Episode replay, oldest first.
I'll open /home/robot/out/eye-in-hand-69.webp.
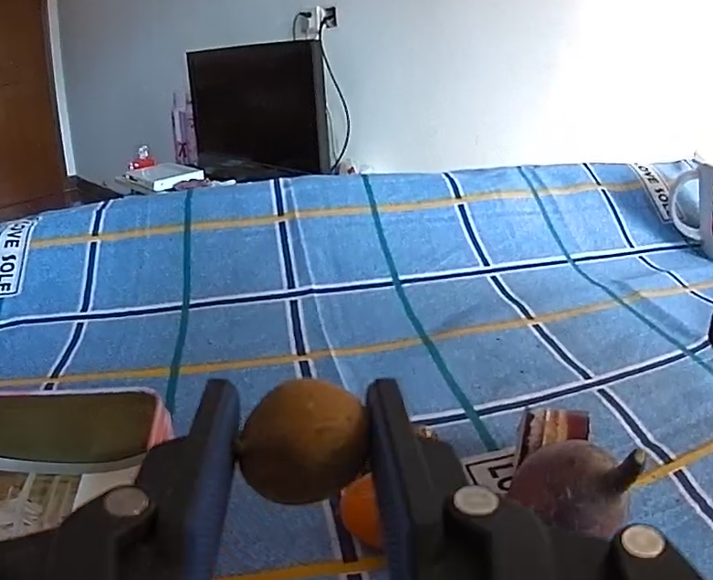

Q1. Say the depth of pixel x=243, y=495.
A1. 23.0 centimeters

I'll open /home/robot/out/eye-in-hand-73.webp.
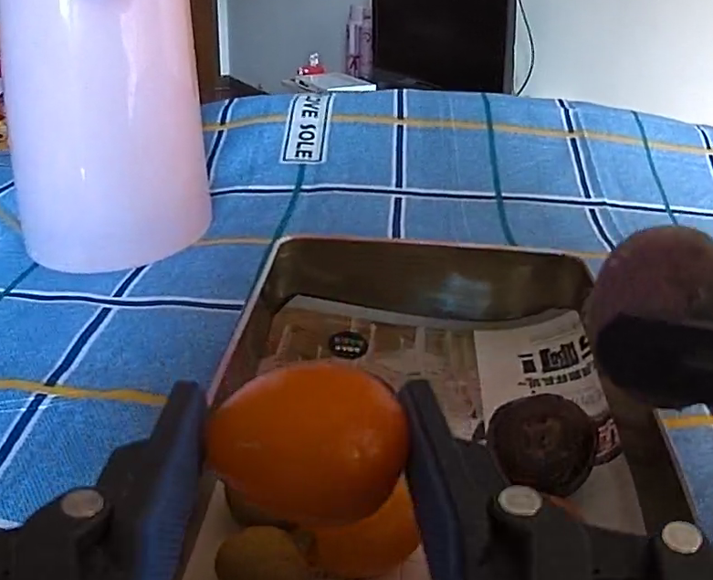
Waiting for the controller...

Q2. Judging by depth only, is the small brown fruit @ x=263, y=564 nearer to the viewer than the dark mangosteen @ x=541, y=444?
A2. Yes

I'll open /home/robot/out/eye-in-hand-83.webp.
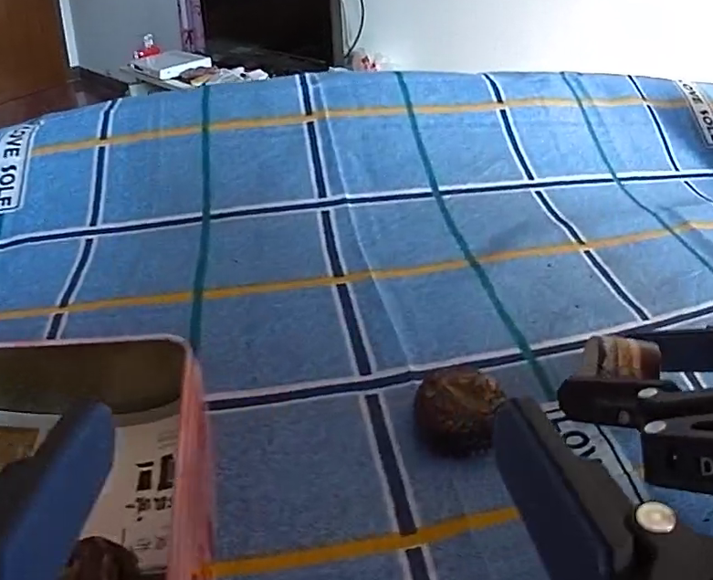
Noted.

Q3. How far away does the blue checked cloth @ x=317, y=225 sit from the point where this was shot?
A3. 34.9 centimeters

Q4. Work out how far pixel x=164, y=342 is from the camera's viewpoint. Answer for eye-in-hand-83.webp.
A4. 19.6 centimeters

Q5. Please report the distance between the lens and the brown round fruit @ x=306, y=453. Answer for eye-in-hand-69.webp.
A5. 10.4 centimeters

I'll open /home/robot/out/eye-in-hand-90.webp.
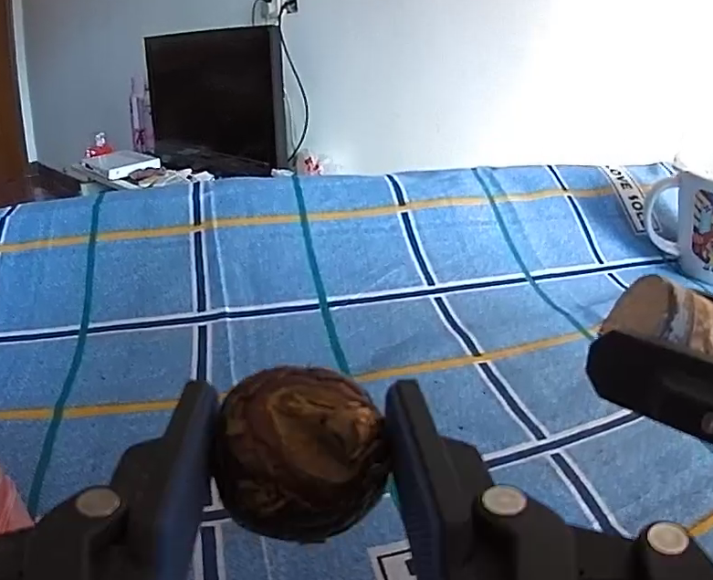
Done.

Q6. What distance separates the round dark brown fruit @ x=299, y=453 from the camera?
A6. 10.3 centimeters

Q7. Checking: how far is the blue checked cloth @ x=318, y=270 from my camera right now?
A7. 38.1 centimeters

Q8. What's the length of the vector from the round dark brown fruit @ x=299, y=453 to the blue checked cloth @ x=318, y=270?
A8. 28.2 centimeters

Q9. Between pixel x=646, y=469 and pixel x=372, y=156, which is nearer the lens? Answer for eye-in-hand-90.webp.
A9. Pixel x=646, y=469

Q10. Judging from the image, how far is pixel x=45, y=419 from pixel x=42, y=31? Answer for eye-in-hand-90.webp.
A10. 394.4 centimeters

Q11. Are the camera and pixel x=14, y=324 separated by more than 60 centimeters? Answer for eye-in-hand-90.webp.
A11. No

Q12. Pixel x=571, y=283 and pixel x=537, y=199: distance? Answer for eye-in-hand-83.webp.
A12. 9.9 centimeters

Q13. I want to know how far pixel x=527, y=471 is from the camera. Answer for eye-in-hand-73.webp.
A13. 18.2 centimeters

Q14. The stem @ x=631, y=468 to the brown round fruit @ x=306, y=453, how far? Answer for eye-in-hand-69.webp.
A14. 12.2 centimeters

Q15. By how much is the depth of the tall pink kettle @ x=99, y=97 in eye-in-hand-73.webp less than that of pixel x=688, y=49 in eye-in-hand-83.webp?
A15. 70.3 centimeters

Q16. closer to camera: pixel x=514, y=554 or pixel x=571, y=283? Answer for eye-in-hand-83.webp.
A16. Pixel x=514, y=554

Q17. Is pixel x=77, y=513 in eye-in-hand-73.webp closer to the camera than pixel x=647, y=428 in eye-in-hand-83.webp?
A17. Yes

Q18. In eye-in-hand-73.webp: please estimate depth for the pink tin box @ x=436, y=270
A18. 26.9 centimeters

